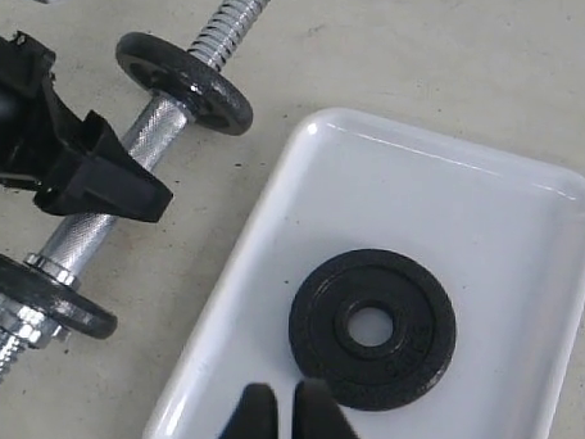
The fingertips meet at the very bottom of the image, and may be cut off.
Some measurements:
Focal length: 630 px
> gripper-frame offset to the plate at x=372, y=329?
2.1 inches to the right, 3.7 inches down, 8.9 inches forward.
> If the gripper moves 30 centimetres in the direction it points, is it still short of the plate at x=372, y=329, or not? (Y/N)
N.
